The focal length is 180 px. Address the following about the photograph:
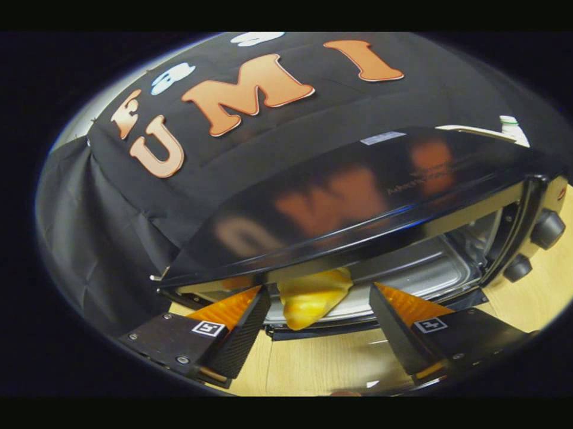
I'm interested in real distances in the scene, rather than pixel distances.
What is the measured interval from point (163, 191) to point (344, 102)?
1062mm

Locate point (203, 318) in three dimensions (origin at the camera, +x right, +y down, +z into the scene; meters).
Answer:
(-0.058, 0.069, 0.087)

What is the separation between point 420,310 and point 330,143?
64.5cm

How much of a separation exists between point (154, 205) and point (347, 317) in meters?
1.193

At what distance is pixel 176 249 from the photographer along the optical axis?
97.1cm

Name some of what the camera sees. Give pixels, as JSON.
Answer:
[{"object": "toaster oven", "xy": [385, 262]}, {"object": "yellow food", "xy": [313, 298]}]

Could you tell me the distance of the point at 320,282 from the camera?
162 mm

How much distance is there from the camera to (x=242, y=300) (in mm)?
122

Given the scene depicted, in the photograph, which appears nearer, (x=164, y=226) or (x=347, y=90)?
(x=347, y=90)

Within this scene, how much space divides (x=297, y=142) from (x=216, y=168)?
15.67 inches

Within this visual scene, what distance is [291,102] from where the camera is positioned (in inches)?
22.02

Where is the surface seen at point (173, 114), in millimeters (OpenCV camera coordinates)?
(-561, -500, 564)

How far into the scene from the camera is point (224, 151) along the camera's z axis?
70.5 cm

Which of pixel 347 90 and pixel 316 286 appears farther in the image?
pixel 347 90

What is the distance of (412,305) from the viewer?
0.081 meters

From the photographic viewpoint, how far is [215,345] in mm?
59

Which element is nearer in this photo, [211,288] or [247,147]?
[211,288]

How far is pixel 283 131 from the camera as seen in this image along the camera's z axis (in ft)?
2.080
